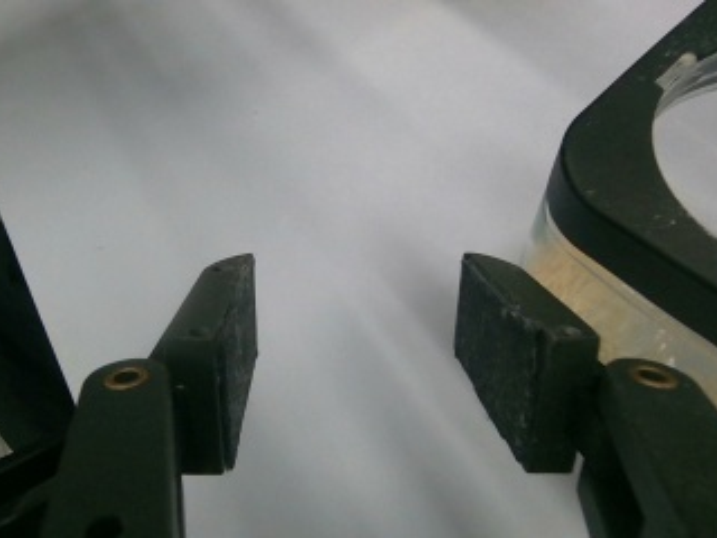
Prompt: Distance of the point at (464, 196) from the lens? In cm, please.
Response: About 19.2cm.

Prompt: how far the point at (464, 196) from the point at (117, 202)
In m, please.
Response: About 0.156m, straight-line.

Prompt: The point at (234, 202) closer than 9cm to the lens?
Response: no

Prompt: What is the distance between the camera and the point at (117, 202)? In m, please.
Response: It's roughly 0.219m from the lens.

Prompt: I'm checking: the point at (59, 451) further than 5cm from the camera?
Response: yes

